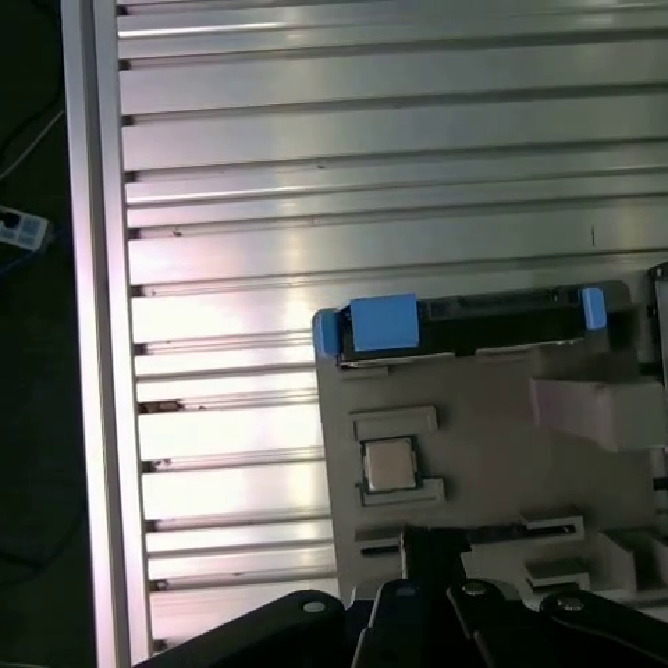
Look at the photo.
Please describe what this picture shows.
The picture shows a robot's gripper above a grey fixture holding several parts, which rests on a grooved silver metal surface beside a dark floor area.

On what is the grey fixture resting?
The grey fixture is resting on the grooved metal surface.

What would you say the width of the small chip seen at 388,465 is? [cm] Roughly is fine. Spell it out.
four centimetres

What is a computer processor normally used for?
It is normally used to carry out a computer's instructions and calculations.

